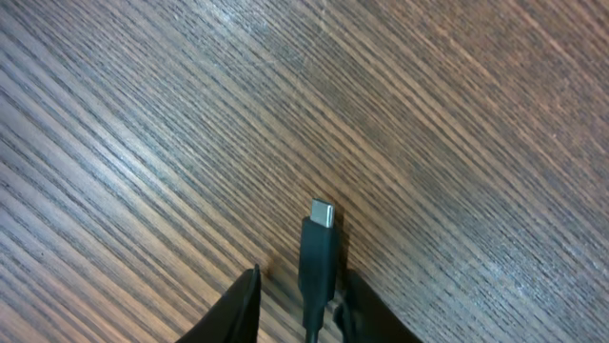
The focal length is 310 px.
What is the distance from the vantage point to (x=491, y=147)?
8.2 cm

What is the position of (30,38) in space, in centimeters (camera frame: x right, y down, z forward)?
(-8.4, -4.1, 9.5)

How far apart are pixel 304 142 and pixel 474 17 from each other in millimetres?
53

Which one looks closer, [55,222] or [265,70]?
[265,70]

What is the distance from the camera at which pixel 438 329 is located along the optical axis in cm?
9.5

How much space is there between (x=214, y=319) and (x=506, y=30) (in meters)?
0.095

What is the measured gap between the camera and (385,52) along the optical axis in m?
0.081

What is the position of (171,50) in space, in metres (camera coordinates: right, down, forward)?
(-0.038, -0.035, 0.089)

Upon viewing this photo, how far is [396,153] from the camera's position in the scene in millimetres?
86

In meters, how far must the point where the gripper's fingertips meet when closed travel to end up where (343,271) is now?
0.014

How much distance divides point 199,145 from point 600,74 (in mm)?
107

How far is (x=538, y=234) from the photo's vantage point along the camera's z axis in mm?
85

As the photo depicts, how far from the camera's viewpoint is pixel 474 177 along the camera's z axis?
0.276 feet

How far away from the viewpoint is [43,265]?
0.373 ft

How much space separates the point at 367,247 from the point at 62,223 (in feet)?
0.347

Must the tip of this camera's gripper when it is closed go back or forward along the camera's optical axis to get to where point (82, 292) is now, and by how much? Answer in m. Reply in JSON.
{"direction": "forward", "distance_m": 0.019}

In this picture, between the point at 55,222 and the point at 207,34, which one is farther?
the point at 55,222

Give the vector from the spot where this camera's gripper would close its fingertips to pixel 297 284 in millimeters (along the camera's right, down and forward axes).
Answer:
(-1, 2, 4)

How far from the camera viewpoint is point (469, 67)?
78 millimetres

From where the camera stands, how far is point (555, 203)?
3.24 inches

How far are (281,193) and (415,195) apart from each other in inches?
1.53

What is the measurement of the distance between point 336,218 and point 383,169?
2.0 centimetres

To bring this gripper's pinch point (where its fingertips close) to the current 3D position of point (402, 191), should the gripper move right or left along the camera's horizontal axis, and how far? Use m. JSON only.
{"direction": "right", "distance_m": 0.029}

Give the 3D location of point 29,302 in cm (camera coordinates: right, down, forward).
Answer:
(-10.5, 5.1, 11.9)
